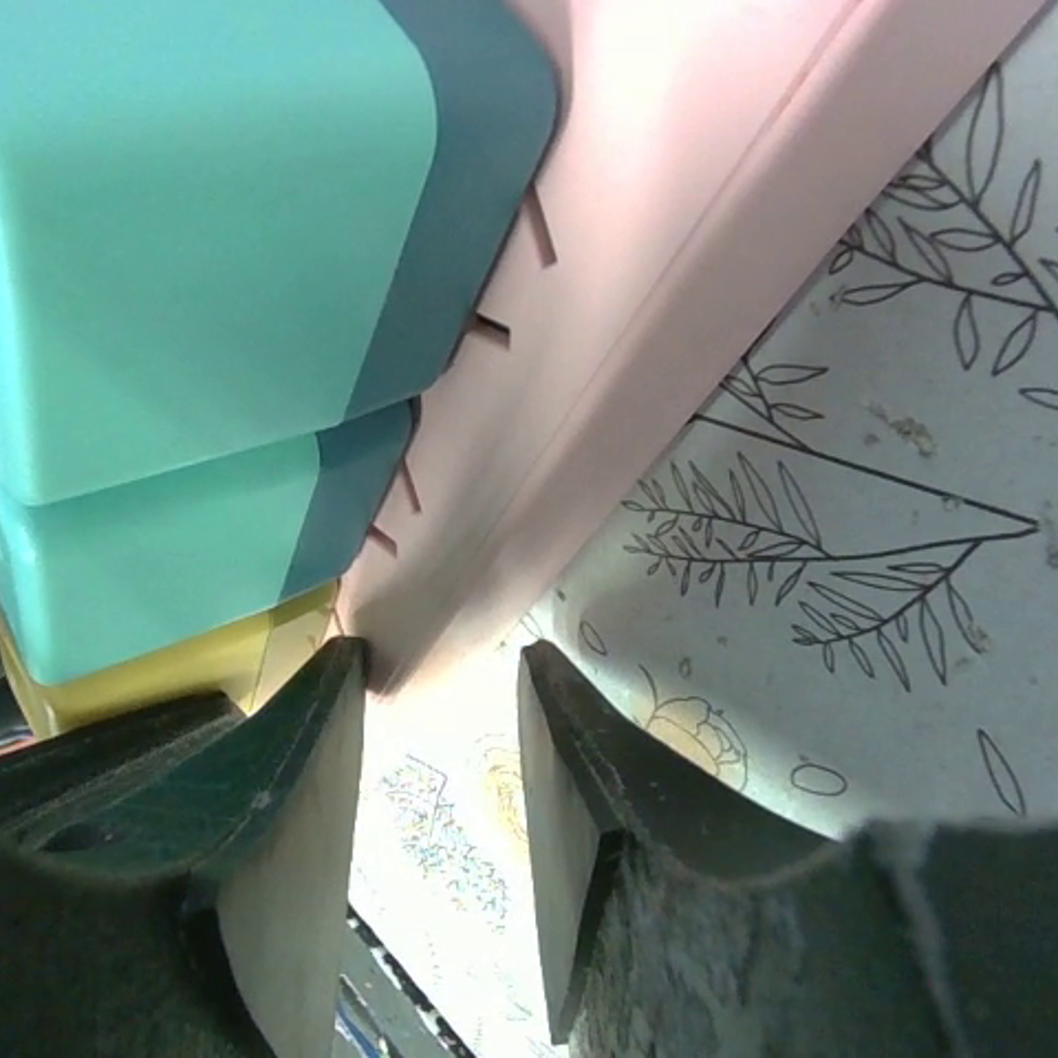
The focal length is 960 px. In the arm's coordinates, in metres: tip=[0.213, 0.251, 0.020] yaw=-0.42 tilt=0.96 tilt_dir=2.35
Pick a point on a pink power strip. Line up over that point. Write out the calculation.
Pink power strip: at (752, 104)
Going straight down, the gripper lands at: (442, 657)
Offset right in the image ≈ 0.050 m
Offset up in the image ≈ 0.086 m
Image right, in the arm's axes = (cos(yaw), sin(yaw)) = (cos(-0.42), sin(-0.42)) = (0.913, -0.408)
Image up, in the arm's axes = (-sin(yaw), cos(yaw)) = (0.408, 0.913)
Move = offset right × image right + offset up × image up = 0.050 × (0.913, -0.408) + 0.086 × (0.408, 0.913) = (0.081, 0.058) m
Target = tip + move = (0.213, 0.251) + (0.081, 0.058) = (0.294, 0.309) m
Distance to move = √(0.081² + 0.058²) = 0.100 m
Lined up before the move (within 0.02 m)? 0.100 ≥ 0.02, so no
